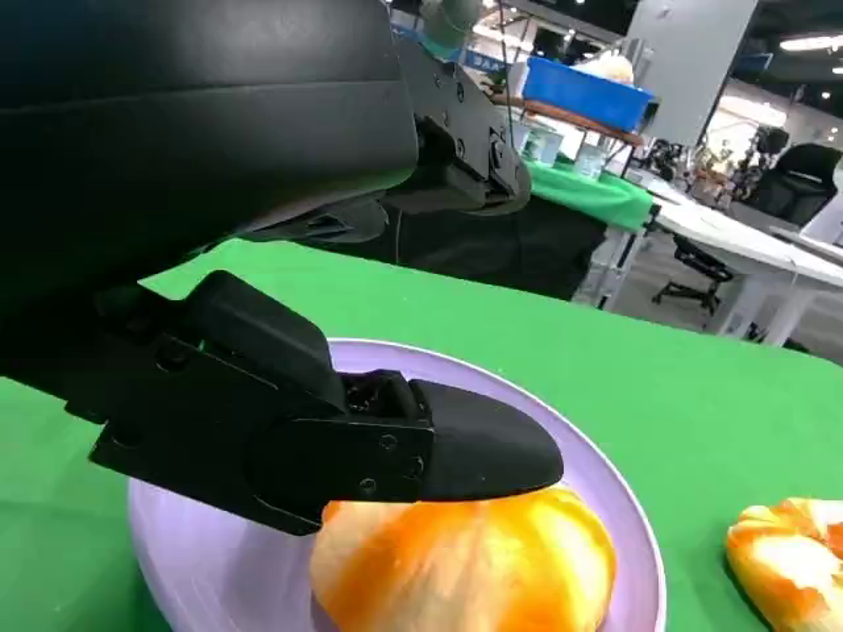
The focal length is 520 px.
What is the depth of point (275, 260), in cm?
42.8
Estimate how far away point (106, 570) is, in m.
0.16
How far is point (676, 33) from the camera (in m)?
1.28
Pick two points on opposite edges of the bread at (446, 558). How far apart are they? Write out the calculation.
Physical span ≈ 9.8 cm
Edge pixels: (311, 558), (615, 558)
Span in the image = 615 − 311 = 304 px
